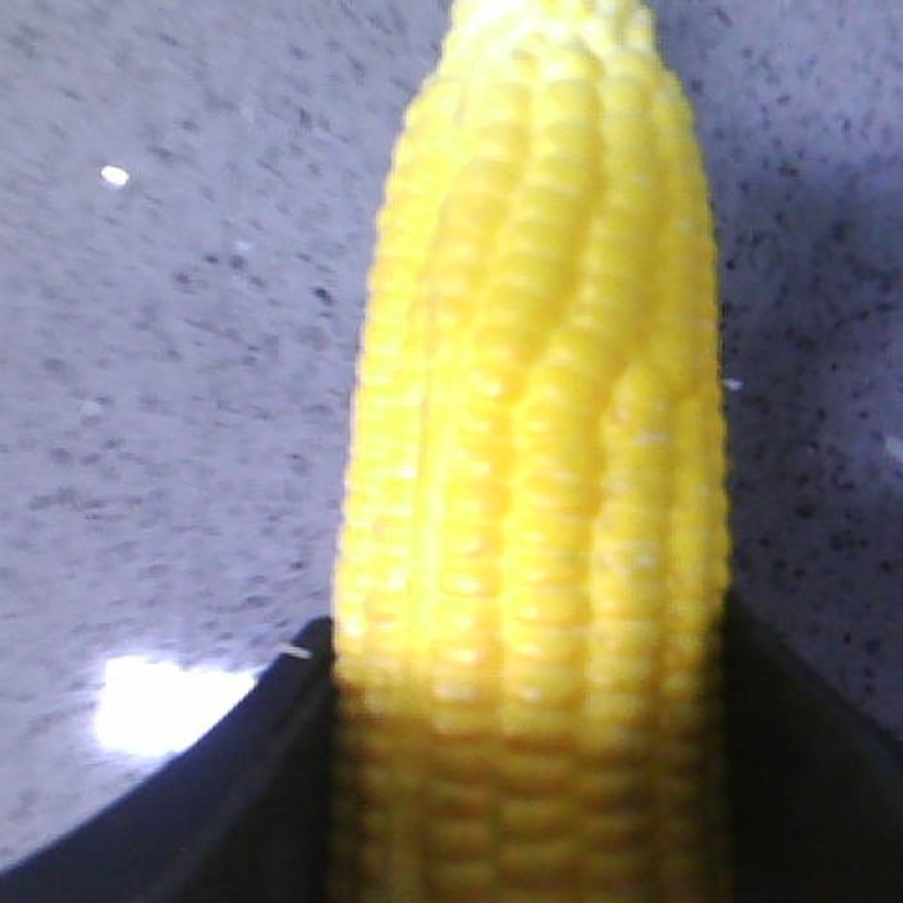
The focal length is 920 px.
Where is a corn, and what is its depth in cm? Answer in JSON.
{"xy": [533, 563], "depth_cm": 9.3}
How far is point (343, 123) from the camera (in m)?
0.17
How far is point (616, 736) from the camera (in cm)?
9.2
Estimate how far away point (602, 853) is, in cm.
9.0
